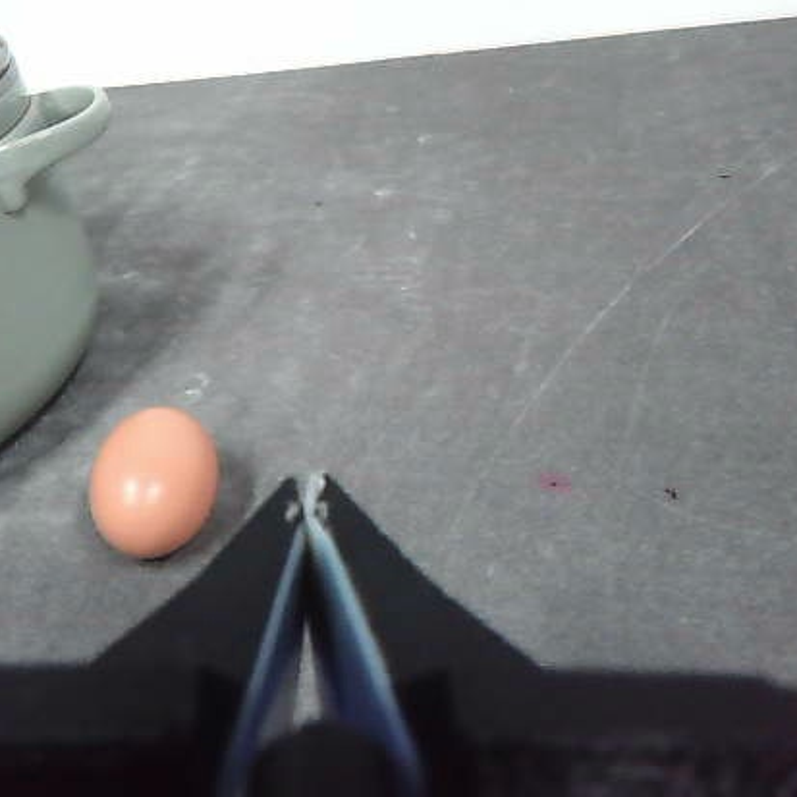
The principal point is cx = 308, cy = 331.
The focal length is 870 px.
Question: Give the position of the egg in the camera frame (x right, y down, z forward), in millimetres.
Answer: (-50, 49, 282)

